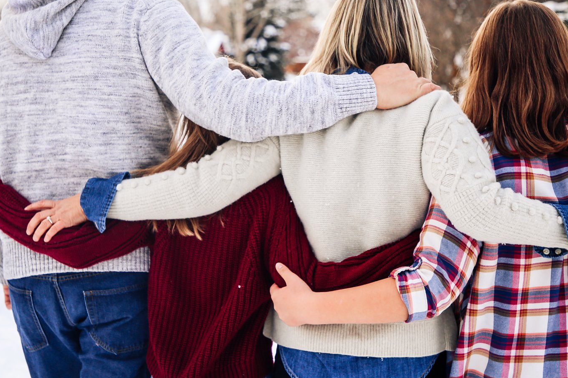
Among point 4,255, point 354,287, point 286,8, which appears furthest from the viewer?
point 286,8

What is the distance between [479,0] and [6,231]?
39.3 feet

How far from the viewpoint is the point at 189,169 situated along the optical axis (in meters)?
1.56

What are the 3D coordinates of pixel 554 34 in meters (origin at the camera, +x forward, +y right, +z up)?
(1.56, 0.78, 0.45)

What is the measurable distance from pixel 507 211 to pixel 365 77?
517 mm

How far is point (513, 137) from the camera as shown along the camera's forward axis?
156cm

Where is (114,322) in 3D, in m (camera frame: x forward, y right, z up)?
(1.72, -0.55, -0.44)

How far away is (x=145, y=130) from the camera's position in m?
1.71

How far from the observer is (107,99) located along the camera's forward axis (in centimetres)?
162

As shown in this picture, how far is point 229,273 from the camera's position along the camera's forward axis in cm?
162

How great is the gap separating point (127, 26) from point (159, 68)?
0.18 metres

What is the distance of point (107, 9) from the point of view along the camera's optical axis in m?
1.62

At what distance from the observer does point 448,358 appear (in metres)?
1.64

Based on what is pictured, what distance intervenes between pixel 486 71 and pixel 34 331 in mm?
1712

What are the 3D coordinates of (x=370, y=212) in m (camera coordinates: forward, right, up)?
(1.48, 0.24, -0.07)

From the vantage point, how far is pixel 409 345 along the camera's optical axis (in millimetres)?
1525

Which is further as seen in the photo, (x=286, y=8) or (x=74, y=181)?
(x=286, y=8)

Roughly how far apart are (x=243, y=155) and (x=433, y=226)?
1.86ft

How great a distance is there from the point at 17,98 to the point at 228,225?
2.62 feet

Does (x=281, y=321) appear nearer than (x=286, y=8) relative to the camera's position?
Yes

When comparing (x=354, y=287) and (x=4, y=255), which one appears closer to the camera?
(x=354, y=287)

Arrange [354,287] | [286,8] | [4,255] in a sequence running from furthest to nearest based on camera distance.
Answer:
1. [286,8]
2. [4,255]
3. [354,287]

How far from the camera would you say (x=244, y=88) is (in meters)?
1.50
